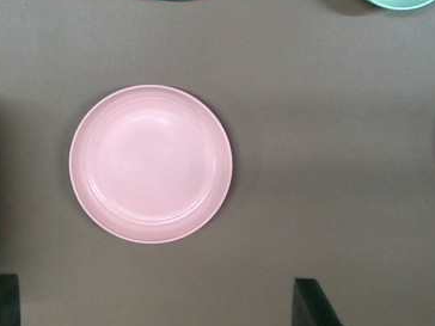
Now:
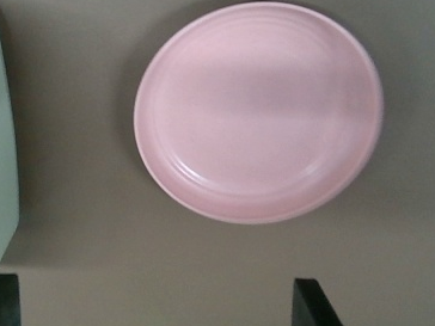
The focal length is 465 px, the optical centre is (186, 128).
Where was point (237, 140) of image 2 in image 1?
[142, 182]
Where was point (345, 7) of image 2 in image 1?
[200, 89]
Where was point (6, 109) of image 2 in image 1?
out of view
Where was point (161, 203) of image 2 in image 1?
[95, 236]
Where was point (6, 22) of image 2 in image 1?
out of view
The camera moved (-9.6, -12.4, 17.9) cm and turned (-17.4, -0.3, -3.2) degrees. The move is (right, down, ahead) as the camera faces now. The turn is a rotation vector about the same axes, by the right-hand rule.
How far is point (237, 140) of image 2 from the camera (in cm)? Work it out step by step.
In image 1: (142, 182)
Lens distortion: small
With the camera's turn undone = (142, 182) rotated by (17.4, 0.3, 3.2) degrees = (145, 37)
Parallax in y = 37 − 140 = -103 px
Pixels from centre = 37 − 128 = -91 px
Depth = (focal length × move down − pixels from centre × move ahead) ÷ parallax = (465 × (-12.4) − (-91) × 17.9) ÷ (-103) = (-5766 − (-1628.9)) ÷ (-103) = -4137.1 ÷ (-103) = 40.2 cm
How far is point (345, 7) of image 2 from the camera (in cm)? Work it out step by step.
In image 1: (200, 89)
Lens distortion: small
With the camera's turn undone = (200, 89) rotated by (17.4, 0.3, 3.2) degrees = (210, -61)
Parallax in x = 210 − 345 = -135 px
Pixels from centre = 210 − 186 = 24 px
Depth = (focal length × move right − pixels from centre × move ahead) ÷ parallax = (465 × (-9.6) − 24 × 17.9) ÷ (-135) = (-4464 − 429.6) ÷ (-135) = -4893.6 ÷ (-135) = 36.2 cm
